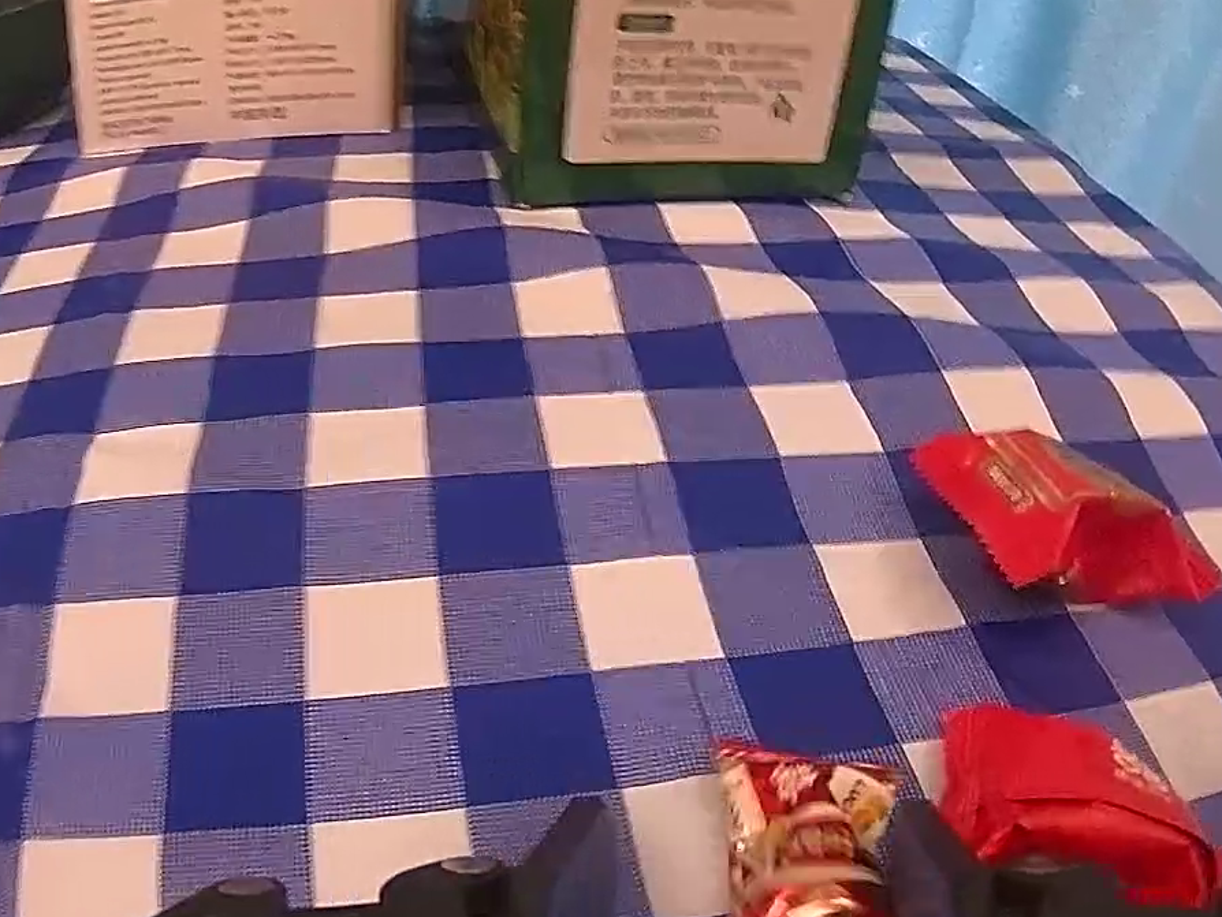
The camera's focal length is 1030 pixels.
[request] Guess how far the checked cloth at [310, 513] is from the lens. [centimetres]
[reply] about 20.9 cm
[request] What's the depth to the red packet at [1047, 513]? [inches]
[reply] about 8.2 in
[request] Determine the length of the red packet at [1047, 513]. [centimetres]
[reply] about 7.4 cm
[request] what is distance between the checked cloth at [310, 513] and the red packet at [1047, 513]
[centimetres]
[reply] about 15.9 cm
